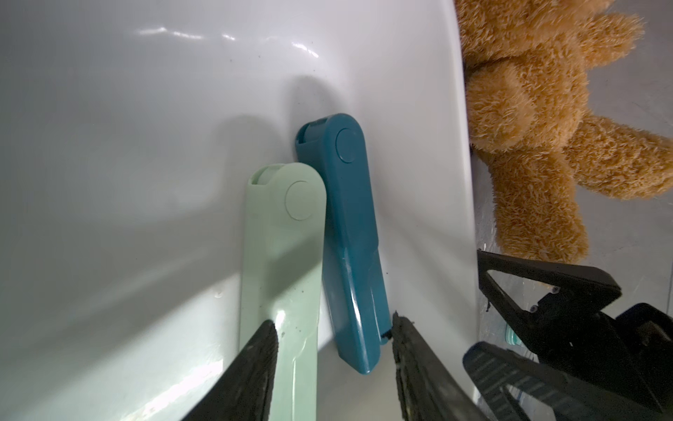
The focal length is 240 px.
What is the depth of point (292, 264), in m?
0.098
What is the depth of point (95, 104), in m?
0.076
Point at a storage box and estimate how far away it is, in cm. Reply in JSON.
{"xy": [182, 34], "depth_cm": 8.7}
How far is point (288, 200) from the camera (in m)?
0.095
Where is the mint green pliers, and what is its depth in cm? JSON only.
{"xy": [280, 237], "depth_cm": 9.4}
